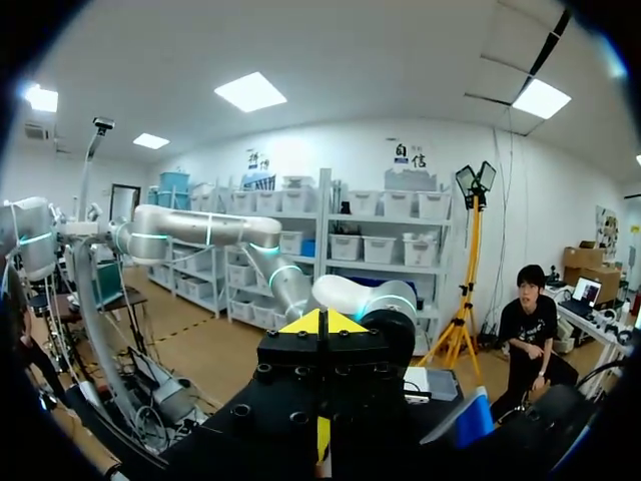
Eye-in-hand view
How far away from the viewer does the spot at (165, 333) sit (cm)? 168.3 cm
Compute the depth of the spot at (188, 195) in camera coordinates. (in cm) 303.1 cm
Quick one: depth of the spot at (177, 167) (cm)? 344.9 cm
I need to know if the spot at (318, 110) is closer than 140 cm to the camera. no
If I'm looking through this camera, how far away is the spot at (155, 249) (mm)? 463 mm
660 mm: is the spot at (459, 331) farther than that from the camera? yes
